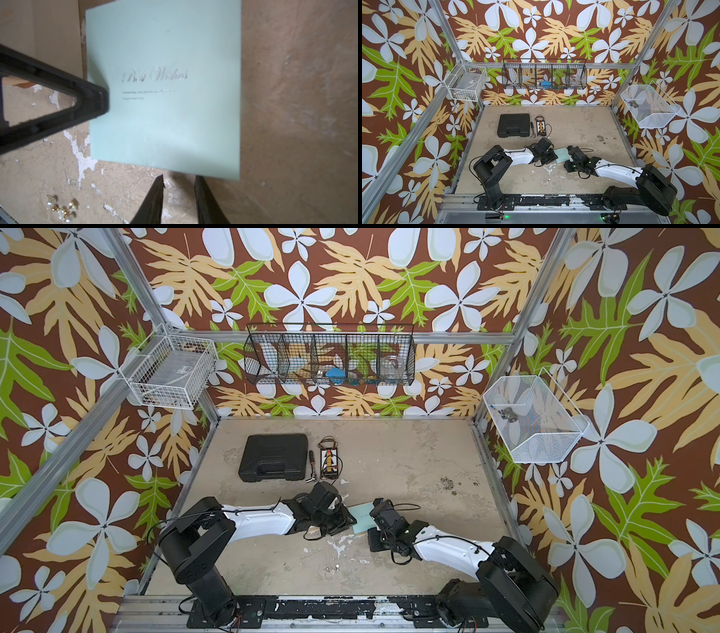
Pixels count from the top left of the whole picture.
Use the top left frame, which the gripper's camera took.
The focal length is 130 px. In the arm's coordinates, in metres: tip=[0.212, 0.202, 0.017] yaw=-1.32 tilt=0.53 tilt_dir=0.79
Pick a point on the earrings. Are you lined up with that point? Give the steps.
Earrings: pixel (62, 208)
Going straight down, the gripper lands at: (182, 177)
Error right in the image ≈ -0.148 m
Error up in the image ≈ -0.059 m
Image right, in the arm's axes = (cos(yaw), sin(yaw)) = (cos(-1.32), sin(-1.32)) = (0.248, -0.969)
Image up, in the arm's axes = (-sin(yaw), cos(yaw)) = (0.969, 0.248)
Move = error right · image right + error up · image up = -0.148 · (0.248, -0.969) + (-0.059) · (0.969, 0.248) = (-0.094, 0.129) m
New position = tip + move = (0.212, 0.202) + (-0.094, 0.129) = (0.118, 0.331) m
Length of the move = √((-0.094)² + 0.129²) = 0.160 m
Lined up (within 0.02 m)? 0.160 ≥ 0.02, so no
